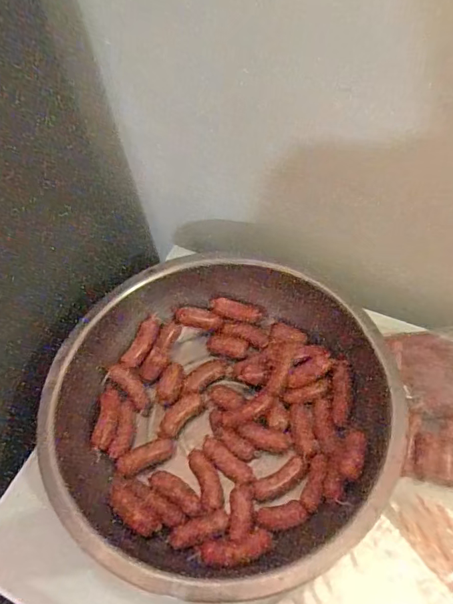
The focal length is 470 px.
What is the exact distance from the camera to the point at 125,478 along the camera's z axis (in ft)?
2.104

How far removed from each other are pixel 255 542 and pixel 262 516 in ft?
0.150

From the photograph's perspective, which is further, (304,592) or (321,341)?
(321,341)

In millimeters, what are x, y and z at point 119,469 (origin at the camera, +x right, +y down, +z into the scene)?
(-149, 232, 649)

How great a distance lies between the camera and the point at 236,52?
75.7cm

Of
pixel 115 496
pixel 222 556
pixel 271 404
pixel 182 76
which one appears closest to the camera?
pixel 222 556

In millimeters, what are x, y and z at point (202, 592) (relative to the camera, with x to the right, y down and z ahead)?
(-24, 299, 482)

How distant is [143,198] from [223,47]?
11.29 inches

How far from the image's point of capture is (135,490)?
63.0 centimetres

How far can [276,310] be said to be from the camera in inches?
29.26

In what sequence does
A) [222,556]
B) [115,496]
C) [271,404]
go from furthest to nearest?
[271,404] → [115,496] → [222,556]

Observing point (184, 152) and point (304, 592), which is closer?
point (304, 592)

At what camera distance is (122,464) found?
657 mm

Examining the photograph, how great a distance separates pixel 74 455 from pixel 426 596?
1.555 feet

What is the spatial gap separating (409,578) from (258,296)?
42.6cm

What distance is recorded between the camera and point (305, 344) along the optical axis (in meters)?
0.708

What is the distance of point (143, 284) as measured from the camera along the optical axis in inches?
28.70

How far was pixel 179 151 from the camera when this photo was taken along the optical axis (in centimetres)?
83.2

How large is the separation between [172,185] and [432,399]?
56.4cm

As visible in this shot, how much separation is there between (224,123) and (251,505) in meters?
0.612

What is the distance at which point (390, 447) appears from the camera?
1.788 ft

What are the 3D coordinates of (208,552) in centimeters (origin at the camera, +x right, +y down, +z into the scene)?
(-2.2, 29.9, 55.8)

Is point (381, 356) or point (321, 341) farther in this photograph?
point (321, 341)
